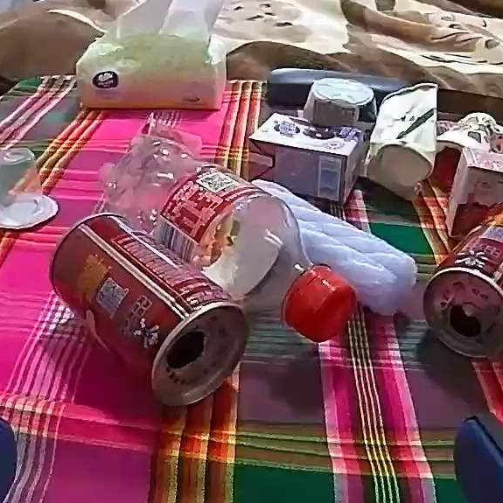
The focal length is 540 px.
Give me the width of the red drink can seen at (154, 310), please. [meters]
0.045 meters.

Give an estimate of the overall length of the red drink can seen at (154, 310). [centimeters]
9.4 centimeters.

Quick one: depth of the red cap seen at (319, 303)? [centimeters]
21.7 centimeters.

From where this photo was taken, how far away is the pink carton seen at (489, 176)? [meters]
0.293 meters.

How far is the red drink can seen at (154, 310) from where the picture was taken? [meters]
0.195 meters.

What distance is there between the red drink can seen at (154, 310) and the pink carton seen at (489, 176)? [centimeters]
21.6 centimeters.

